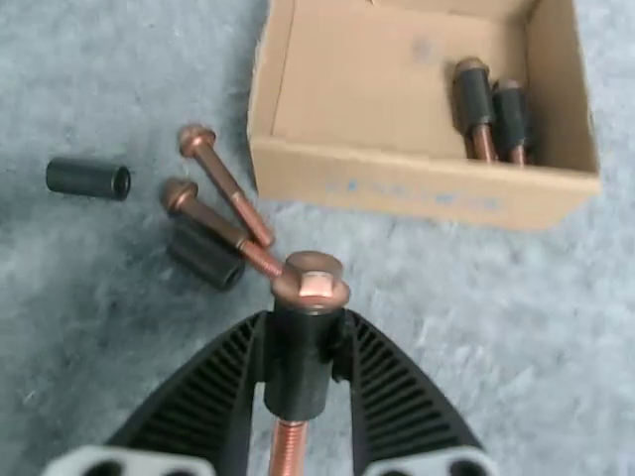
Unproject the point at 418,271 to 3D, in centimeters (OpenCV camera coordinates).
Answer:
(4.5, 1.6, 22.5)

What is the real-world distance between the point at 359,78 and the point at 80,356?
0.207 m

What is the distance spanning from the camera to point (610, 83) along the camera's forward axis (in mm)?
280

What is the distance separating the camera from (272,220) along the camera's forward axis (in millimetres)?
230

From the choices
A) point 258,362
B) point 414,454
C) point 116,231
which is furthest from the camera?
point 116,231

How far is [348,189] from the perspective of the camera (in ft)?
0.716

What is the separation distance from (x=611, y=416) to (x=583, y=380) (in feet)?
0.062

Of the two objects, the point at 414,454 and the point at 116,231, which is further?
the point at 116,231

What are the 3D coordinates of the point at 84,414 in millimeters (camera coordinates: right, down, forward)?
(-104, 74, 190)

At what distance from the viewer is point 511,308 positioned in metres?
0.220

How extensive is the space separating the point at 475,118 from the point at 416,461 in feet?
0.669

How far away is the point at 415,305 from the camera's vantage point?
8.57 inches

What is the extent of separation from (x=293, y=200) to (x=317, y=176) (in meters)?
0.031

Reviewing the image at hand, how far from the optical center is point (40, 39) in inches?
10.48

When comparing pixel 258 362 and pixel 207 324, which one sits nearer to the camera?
pixel 258 362

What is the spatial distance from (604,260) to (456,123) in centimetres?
10.7

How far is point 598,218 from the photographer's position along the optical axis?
0.243m

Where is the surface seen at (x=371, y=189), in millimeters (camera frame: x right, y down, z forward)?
(20, -24, 216)

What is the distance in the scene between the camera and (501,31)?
288mm

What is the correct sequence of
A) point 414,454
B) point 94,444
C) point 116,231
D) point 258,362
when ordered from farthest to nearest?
point 116,231 > point 94,444 > point 258,362 > point 414,454

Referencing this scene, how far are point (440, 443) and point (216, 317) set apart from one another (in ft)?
0.484

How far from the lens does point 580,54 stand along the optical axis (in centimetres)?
22.5
